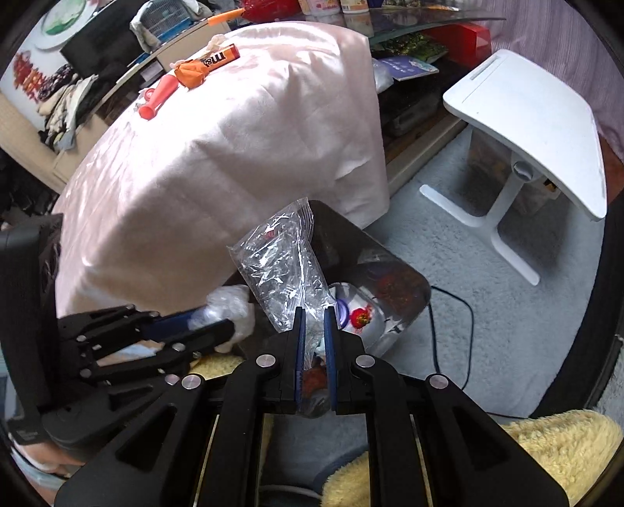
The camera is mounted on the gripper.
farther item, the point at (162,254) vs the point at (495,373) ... the point at (495,373)
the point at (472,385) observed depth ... 33.8 centimeters
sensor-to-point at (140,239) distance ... 18.3 centimeters
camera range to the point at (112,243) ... 16.3 centimeters
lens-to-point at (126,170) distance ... 19.6 centimeters
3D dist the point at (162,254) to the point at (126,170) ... 11.0 centimeters
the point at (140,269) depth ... 19.9 centimeters
